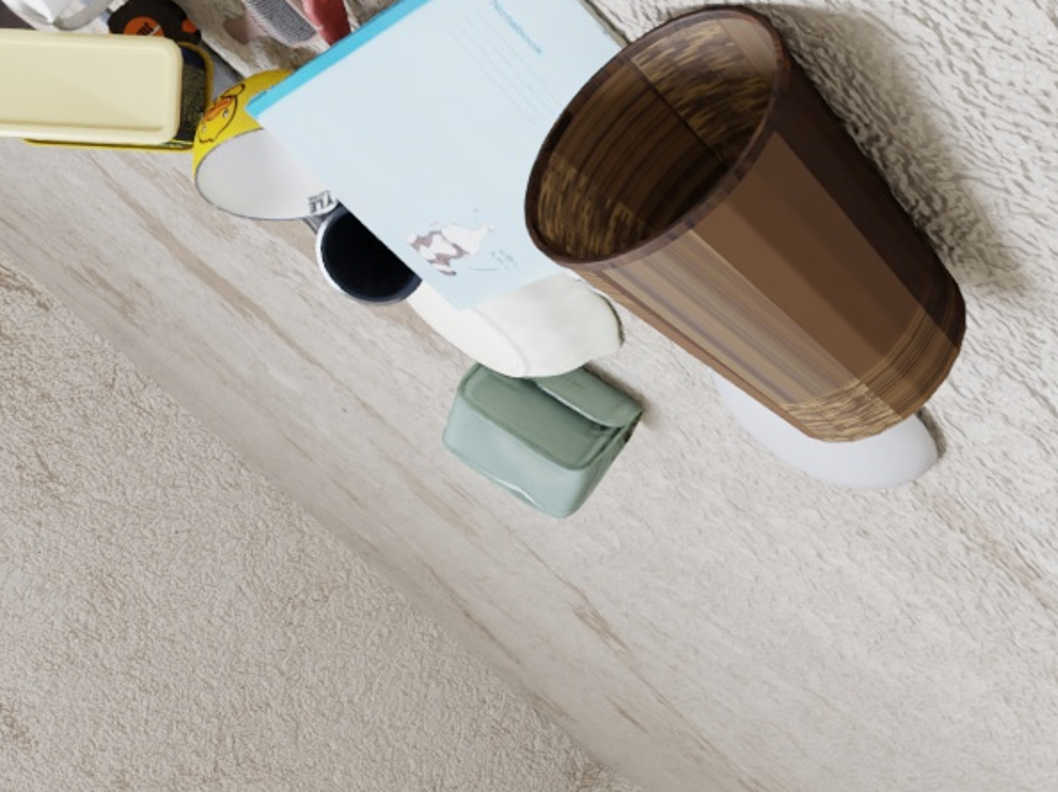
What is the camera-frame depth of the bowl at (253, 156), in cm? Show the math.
Edges: (267, 70), (267, 221)
True size across the view ≈ 10.0 cm
Apparent size = 221 - 70 = 151 px
Focal length ≈ 1630 px
Distance from the camera = focal length · true size / apparent size = 1630 · 10.0 / 151 = 107.9 cm
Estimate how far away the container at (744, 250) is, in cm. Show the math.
Edges: (582, 86), (961, 348)
True size across the view ≈ 20.0 cm
Apparent size = √((961 - 582)² + (348 - 86)²) = 461 px
Distance from the camera = focal length · true size / apparent size = 1630 · 20.0 / 461 = 70.7 cm
